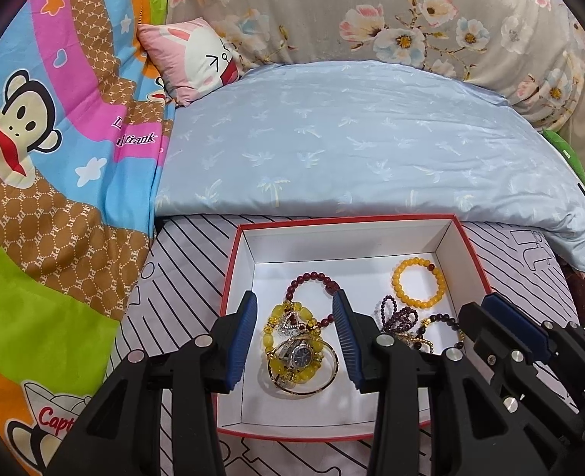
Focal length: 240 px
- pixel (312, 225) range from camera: 0.225 m.
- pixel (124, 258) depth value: 0.284 m.
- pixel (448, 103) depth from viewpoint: 0.524 m.
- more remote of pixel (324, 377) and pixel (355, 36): Pixel (355, 36).
